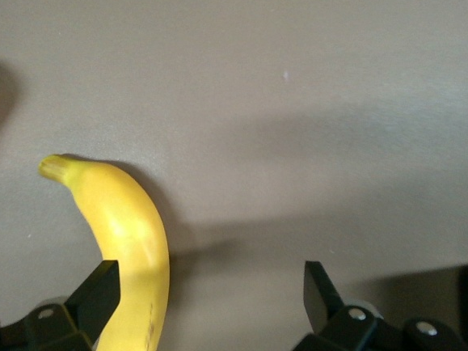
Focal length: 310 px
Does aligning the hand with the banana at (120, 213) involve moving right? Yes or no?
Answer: No
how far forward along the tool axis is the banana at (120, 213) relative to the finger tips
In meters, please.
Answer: ~0.021 meters
